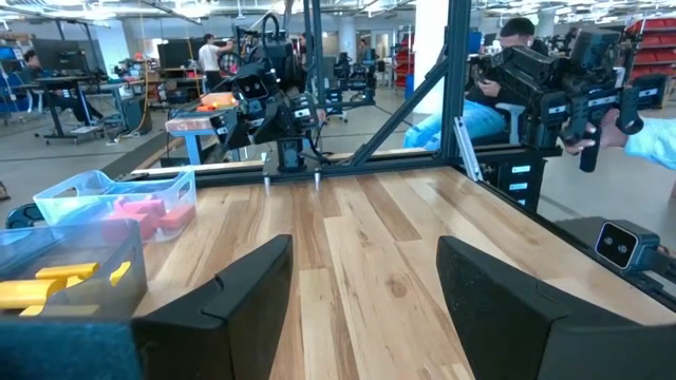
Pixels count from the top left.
need to line up on the yellow bar block seen at (24,293), how much each way
Answer in centimetres. Digits only. Count right and up as positive. -34.7, -16.9
Tell me how far into the scene the yellow bar block seen at (24,293) sits, measured from the camera. Answer in centimetres. Digits only. 36.1
